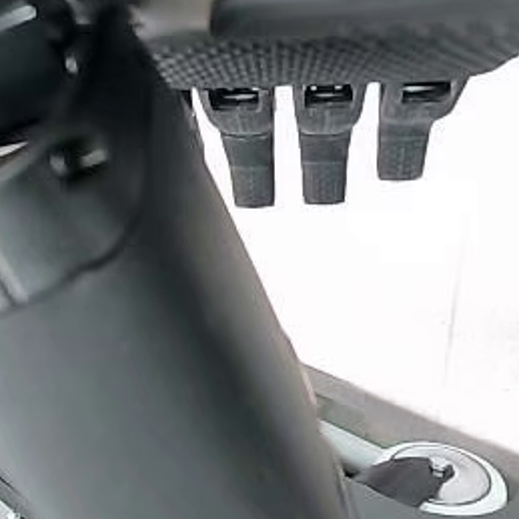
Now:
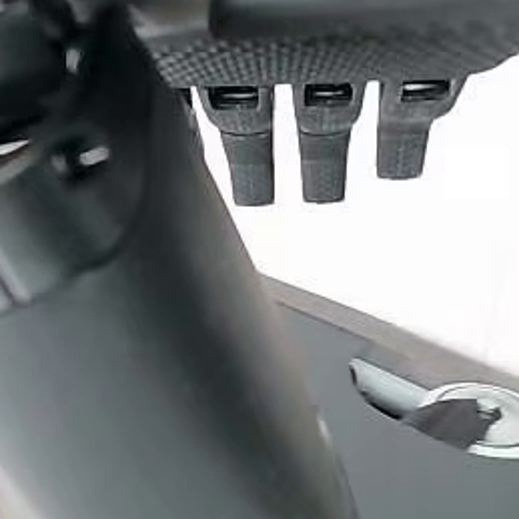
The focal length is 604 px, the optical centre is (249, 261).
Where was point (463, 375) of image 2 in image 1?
[417, 434]
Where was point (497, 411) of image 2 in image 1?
[449, 469]
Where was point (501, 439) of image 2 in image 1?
[453, 497]
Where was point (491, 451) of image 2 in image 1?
[443, 509]
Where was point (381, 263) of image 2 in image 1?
[340, 323]
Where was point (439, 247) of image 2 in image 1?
[393, 308]
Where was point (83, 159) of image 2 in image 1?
on the gripper
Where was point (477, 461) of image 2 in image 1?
out of view
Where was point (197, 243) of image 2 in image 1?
on the gripper
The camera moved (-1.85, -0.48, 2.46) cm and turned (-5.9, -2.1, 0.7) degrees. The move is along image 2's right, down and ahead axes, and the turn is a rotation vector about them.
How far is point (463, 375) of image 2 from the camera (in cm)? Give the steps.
Match in image 1: (417, 434)
Lens distortion: small
With the camera's turn undone = (417, 434) rotated by (5.9, 2.1, -0.7) degrees = (439, 368)
Shift in x = 439 - 463 = -24 px
Pixels from centre = 439 - 249 = 190 px
Depth = (focal length * move right - pixels from centre * move ahead) / shift = (604 * (-1.85) - 190 * 2.46) / (-24) = (-1117.4 - 467.4) / (-24) = -1584.8 / (-24) = 66.0 cm
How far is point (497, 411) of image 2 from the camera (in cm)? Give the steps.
Match in image 1: (449, 469)
Lens distortion: small
With the camera's turn undone = (449, 469) rotated by (5.9, 2.1, -0.7) degrees = (470, 401)
Shift in x = 470 - 497 = -27 px
Pixels from centre = 470 - 249 = 221 px
Depth = (focal length * move right - pixels from centre * move ahead) / shift = (604 * (-1.85) - 221 * 2.46) / (-27) = (-1117.4 - 543.66) / (-27) = -1661.06 / (-27) = 61.5 cm
